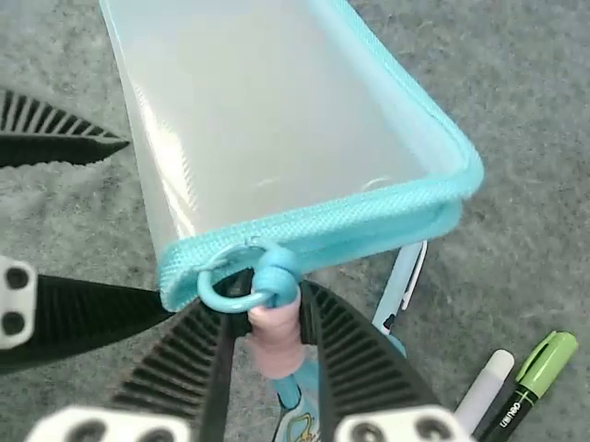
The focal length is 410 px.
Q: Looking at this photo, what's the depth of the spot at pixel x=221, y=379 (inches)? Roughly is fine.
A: 4 inches
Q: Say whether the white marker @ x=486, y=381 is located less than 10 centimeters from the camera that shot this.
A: No
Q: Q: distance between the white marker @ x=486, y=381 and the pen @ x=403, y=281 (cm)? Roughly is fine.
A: 7 centimeters
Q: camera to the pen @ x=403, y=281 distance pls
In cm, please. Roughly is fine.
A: 23 centimeters
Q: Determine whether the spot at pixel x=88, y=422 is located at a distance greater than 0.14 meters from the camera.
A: No
